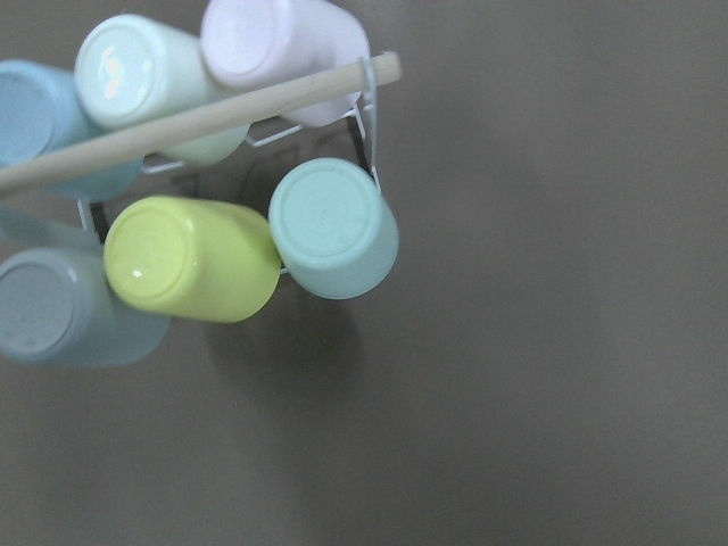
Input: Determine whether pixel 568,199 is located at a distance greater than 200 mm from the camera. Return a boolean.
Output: True
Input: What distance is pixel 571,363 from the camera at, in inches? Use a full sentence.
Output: From where the picture was taken, pixel 571,363 is about 17.0 in away.
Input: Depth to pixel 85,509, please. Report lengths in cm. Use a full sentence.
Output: Pixel 85,509 is at a depth of 41.8 cm.
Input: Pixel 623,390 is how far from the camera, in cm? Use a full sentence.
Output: The camera is separated from pixel 623,390 by 43.1 cm.
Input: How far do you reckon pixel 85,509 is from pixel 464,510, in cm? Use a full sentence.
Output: Between pixel 85,509 and pixel 464,510, the distance is 30.1 cm.
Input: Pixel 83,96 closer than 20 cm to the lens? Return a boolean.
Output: False
